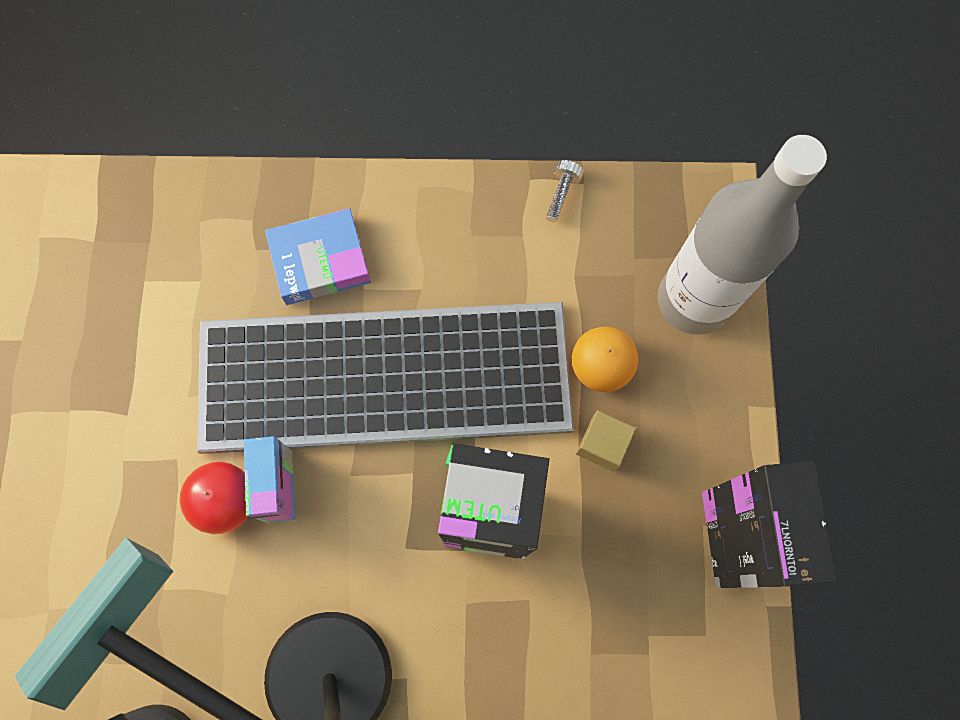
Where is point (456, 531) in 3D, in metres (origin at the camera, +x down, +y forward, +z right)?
(0.123, 0.633, -0.017)

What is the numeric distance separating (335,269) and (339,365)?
0.313 ft

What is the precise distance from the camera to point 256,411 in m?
0.84

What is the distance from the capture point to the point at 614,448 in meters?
0.81

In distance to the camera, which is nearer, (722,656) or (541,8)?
(722,656)

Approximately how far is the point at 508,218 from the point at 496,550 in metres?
0.35

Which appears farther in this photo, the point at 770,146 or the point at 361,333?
the point at 770,146

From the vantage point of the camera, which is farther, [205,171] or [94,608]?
[205,171]

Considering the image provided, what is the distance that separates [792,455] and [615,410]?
33.21 inches

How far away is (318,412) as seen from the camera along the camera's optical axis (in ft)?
2.74

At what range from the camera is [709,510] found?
2.675 feet

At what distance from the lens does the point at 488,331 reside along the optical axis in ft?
2.83

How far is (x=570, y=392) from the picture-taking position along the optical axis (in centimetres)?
84.8

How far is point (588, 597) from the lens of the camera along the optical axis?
0.81m

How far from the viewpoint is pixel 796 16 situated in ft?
5.93

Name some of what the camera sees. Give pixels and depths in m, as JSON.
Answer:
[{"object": "bolt", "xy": [566, 178], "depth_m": 0.899}, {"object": "keyboard", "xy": [384, 377], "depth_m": 0.849}]

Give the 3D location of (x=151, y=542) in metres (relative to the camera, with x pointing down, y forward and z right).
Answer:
(0.170, 0.820, -0.307)

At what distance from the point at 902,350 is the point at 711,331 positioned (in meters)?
0.93
